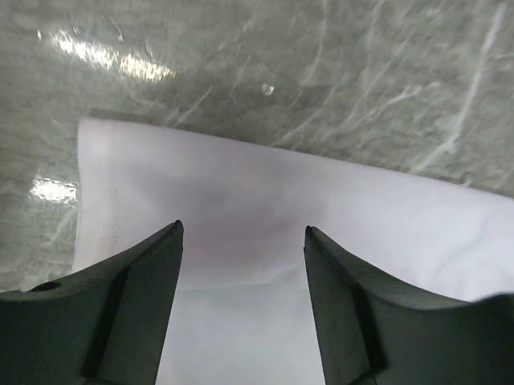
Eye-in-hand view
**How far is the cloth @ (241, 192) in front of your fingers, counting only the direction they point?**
The cloth @ (241, 192) is 5 cm ahead.

